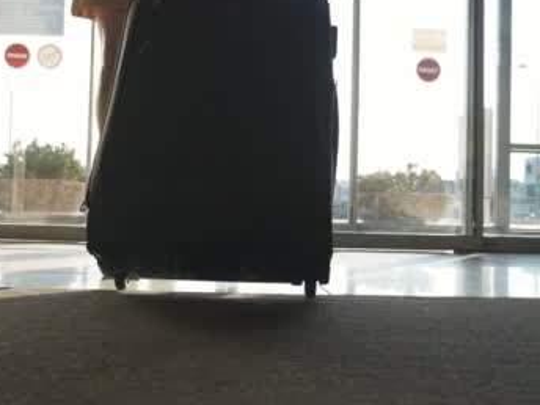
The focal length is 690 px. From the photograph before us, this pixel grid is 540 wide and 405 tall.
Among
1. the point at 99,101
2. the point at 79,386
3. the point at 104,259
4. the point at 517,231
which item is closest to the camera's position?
the point at 79,386

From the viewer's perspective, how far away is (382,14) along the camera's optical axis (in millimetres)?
4082

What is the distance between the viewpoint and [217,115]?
3.87 feet

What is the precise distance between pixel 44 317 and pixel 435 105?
3.37 metres

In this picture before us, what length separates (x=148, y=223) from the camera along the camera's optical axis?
1.16 meters

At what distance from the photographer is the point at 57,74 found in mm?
3879

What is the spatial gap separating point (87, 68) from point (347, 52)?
1561mm

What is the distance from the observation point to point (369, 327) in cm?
95

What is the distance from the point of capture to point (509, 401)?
595 millimetres

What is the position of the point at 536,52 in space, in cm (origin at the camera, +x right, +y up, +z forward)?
(143, 81, 376)

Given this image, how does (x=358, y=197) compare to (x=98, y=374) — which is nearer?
(x=98, y=374)

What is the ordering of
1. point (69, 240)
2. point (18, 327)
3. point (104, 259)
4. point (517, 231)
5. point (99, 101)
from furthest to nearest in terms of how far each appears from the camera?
point (517, 231) > point (69, 240) > point (99, 101) > point (104, 259) > point (18, 327)

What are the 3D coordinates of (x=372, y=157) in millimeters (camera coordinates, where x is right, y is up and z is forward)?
(626, 274, 4229)

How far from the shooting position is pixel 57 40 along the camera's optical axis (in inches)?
151

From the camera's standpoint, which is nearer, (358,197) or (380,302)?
(380,302)

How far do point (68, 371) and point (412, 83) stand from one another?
370cm

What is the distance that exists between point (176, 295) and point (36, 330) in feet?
1.43

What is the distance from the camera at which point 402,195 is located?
4085 millimetres

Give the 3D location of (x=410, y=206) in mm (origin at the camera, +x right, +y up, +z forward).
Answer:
(811, -22, 4026)

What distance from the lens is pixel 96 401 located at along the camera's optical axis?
55 centimetres

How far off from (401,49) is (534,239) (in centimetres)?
155

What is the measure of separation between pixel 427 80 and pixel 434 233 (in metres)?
1.20

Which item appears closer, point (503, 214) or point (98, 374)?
point (98, 374)
